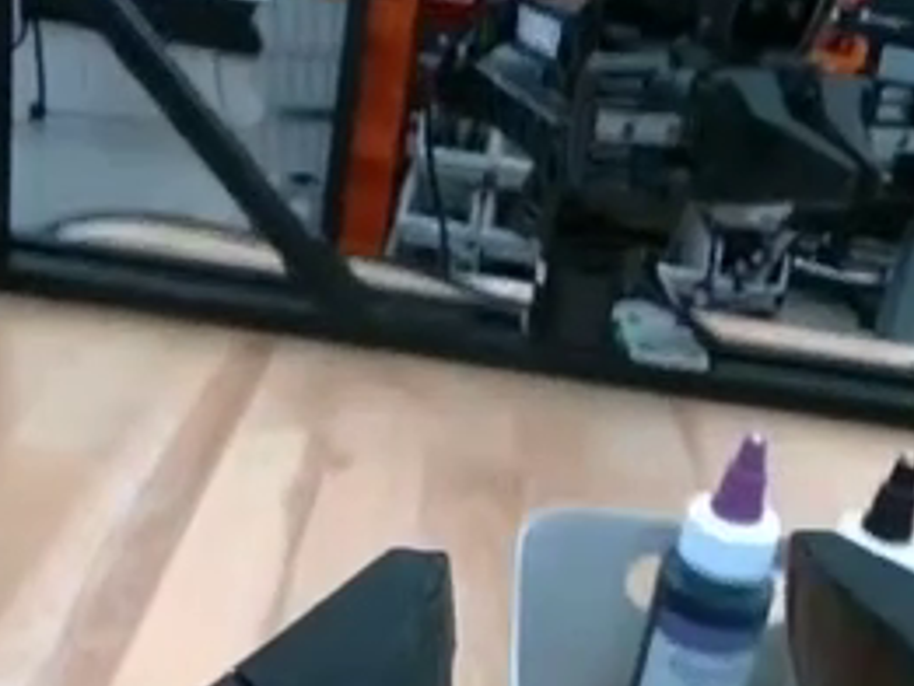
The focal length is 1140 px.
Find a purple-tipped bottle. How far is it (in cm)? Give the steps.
Position in the image: (705, 614)
Edges: (654, 605), (762, 633)
Apparent size = sqrt((762 - 654)**2 + (633 - 605)**2) = 112 px
Real size ~ 3.2 cm
Depth = focal length * real size / apparent size = 1140 * 3.2 / 112 = 32.6 cm
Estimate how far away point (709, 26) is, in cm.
51.7
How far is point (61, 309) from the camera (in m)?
0.65
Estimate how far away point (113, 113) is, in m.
4.30
